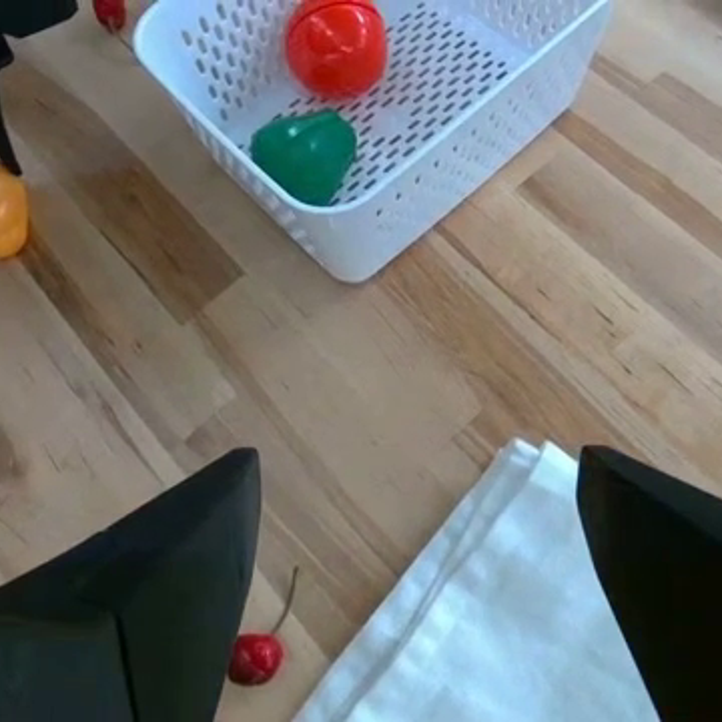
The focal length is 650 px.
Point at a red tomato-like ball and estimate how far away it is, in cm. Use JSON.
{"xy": [335, 47], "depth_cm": 33.2}
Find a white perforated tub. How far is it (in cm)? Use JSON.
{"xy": [374, 121], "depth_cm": 36.4}
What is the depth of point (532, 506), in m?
0.277
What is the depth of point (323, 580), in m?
0.290
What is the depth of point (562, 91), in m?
0.329
